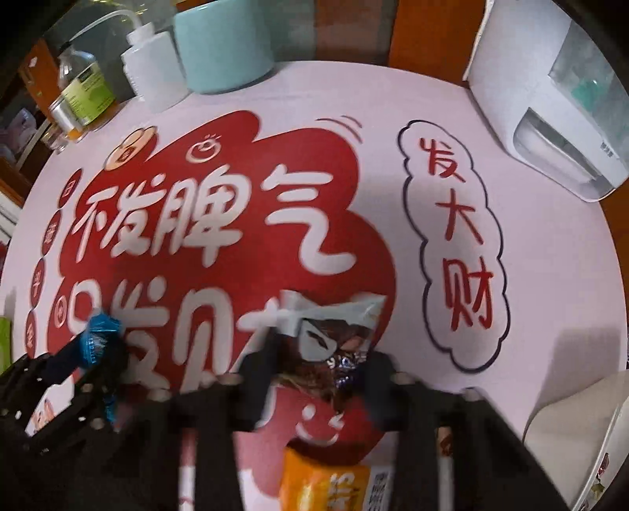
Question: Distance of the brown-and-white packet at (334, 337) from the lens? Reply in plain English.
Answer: Depth: 9.6 cm.

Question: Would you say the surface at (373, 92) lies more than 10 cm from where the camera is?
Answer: yes

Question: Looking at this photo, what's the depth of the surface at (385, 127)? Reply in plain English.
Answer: I'd say 18.2 cm.

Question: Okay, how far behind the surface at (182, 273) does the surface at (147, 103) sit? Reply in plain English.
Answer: Approximately 7.1 cm.

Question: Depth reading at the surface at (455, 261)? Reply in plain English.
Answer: That's 14.2 cm.

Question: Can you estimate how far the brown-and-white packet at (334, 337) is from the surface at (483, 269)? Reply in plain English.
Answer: Estimated: 12.2 cm.

